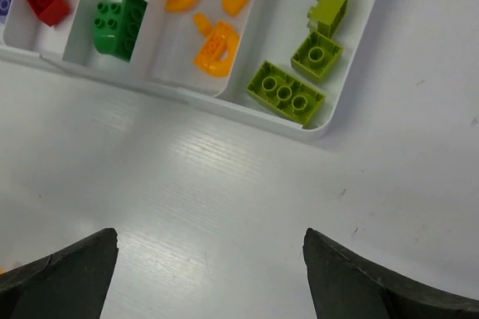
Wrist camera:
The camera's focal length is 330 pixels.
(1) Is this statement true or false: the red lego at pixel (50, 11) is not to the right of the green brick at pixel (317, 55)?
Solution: true
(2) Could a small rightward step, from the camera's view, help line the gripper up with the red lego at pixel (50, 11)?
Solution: no
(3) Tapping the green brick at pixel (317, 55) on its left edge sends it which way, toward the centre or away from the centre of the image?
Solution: away from the centre
